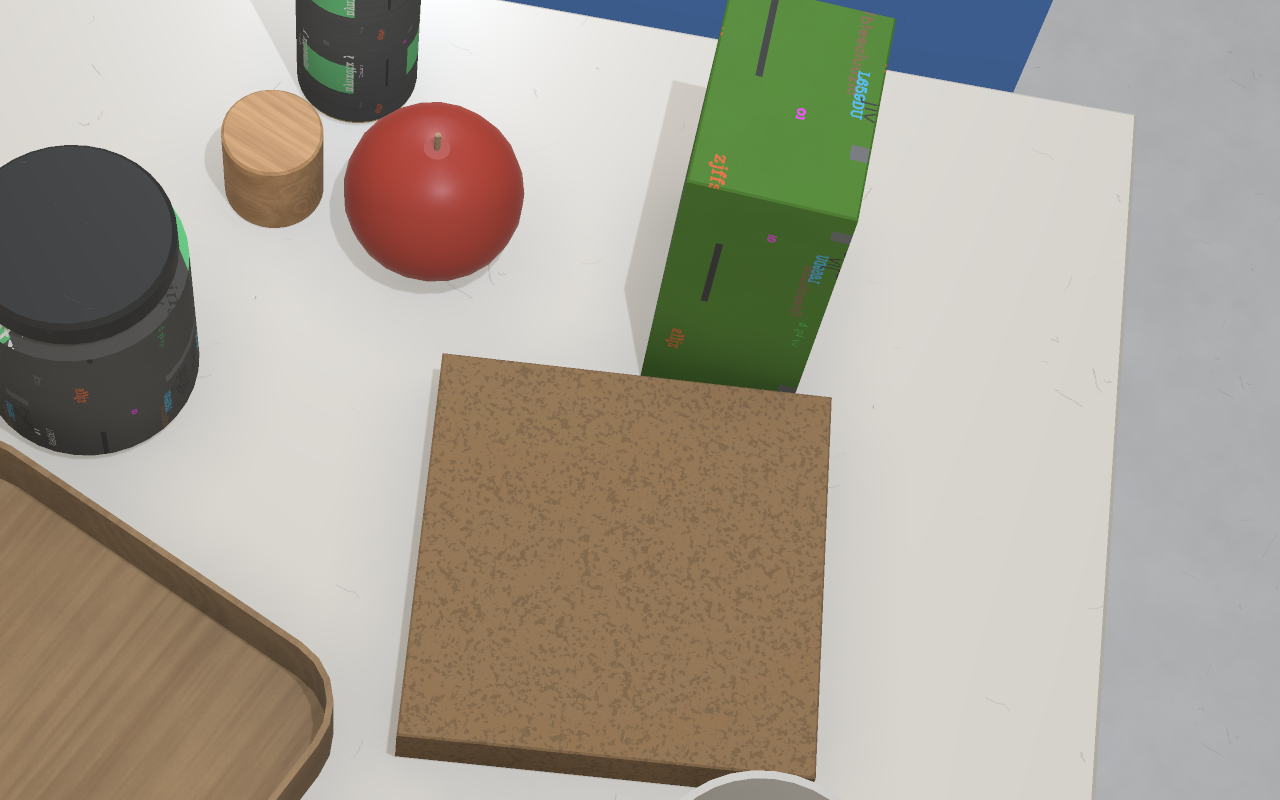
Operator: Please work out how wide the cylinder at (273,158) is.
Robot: 1.6 inches, roughly.
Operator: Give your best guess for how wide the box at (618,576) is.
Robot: 6.4 inches wide.
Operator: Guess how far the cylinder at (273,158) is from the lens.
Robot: That's 41.9 inches.
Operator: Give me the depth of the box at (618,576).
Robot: Estimated at 40.1 inches.
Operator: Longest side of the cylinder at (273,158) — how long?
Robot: It measures roughly 2.3 inches.
